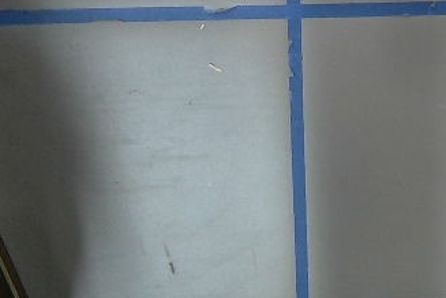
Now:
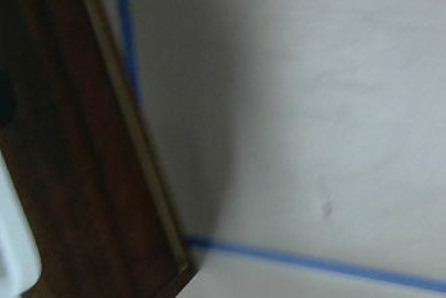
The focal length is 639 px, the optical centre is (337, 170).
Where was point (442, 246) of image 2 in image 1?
[274, 279]
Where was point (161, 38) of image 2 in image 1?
[5, 139]
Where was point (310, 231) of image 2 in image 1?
[160, 290]
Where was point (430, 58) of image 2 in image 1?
[243, 128]
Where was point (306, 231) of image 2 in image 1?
[156, 290]
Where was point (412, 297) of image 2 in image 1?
out of view
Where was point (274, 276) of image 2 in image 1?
out of view
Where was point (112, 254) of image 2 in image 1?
out of view
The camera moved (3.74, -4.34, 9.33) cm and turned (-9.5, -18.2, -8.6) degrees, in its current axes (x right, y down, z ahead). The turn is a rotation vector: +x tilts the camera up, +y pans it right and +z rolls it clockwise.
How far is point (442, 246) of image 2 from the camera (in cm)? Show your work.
Match in image 1: (274, 279)
Lens distortion: small
With the camera's turn undone = (274, 279) rotated by (9.5, 18.2, 8.6) degrees = (471, 177)
Parallax in y = 177 - 246 = -69 px
Pixels from centre = 177 - 170 = 7 px
Depth = (focal length × move down - pixels from centre × move ahead) / parallax = (639 × (-4.34) - 7 × 9.33) / (-69) = (-2773.26 - 65.31) / (-69) = -2838.57 / (-69) = 41.1 cm
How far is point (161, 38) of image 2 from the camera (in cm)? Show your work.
Match in image 1: (5, 139)
Lens distortion: small
With the camera's turn undone = (5, 139) rotated by (9.5, 18.2, 8.6) degrees = (242, 8)
Parallax in x = 242 - 161 = 81 px
Pixels from centre = 242 - 337 = -95 px
Depth = (focal length × move right - pixels from centre × move ahead) / parallax = (639 × 3.74 - (-95) × 9.33) / 81 = (2389.86 - (-886.35)) / 81 = 3276.21 / 81 = 40.4 cm
